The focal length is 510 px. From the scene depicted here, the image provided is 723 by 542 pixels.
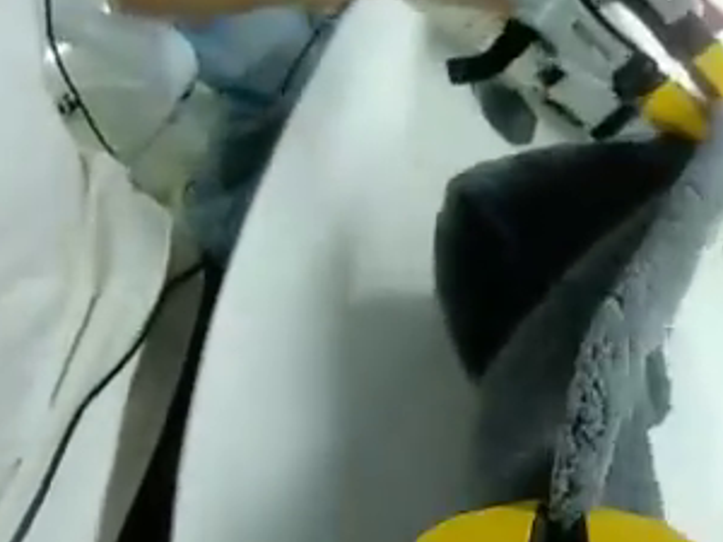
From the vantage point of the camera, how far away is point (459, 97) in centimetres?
53.6

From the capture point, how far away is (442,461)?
25.8cm

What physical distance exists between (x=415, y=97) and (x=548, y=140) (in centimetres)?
22.1

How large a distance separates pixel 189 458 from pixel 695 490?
0.400 meters

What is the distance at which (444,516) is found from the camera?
23.5 cm

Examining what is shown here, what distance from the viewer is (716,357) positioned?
530mm

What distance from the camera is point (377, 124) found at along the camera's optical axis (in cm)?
41.7

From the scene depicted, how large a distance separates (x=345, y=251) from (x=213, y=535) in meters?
0.184

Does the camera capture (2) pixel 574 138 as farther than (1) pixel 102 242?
Yes

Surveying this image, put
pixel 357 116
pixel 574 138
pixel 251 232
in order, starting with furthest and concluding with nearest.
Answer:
1. pixel 574 138
2. pixel 357 116
3. pixel 251 232

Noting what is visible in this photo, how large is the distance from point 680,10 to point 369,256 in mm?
231

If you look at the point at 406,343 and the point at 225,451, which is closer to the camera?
the point at 225,451

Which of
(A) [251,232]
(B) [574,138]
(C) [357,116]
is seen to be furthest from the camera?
(B) [574,138]

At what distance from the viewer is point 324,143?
1.200ft

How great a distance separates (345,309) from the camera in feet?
0.945

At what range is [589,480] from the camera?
9.7 centimetres

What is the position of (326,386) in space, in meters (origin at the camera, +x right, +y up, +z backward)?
(-0.019, -0.057, -0.252)

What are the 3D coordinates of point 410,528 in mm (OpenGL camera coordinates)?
(16, -123, -224)

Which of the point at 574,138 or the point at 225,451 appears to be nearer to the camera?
the point at 225,451

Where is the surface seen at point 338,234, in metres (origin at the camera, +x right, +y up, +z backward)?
(-0.015, 0.022, -0.319)

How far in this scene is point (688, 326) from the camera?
52.6 centimetres

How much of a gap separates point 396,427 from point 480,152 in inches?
12.52
